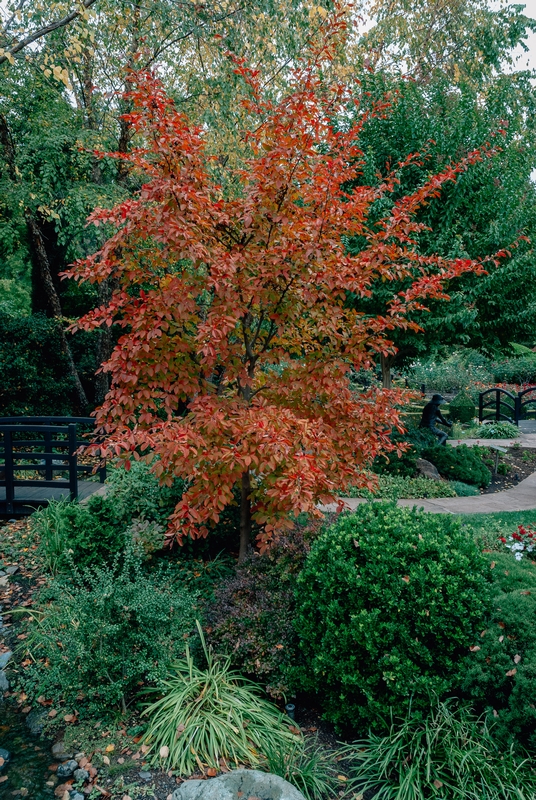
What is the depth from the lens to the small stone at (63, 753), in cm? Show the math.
Edge pixels: (54, 743), (70, 759)
Actual size across the line of sight ≈ 11.8 cm
Apparent size = √((70 − 54)² + (759 − 743)²) = 23 px
Focal length ≈ 560 px
Distance = focal length × actual size / apparent size = 560 × 11.8 / 23 = 287.3 cm
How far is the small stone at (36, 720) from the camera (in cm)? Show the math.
Edge pixels: (36, 708), (36, 735)
Actual size across the line of sight ≈ 15.5 cm
Apparent size = 735 − 708 = 27 px
Distance = focal length × actual size / apparent size = 560 × 15.5 / 27 = 321.5 cm
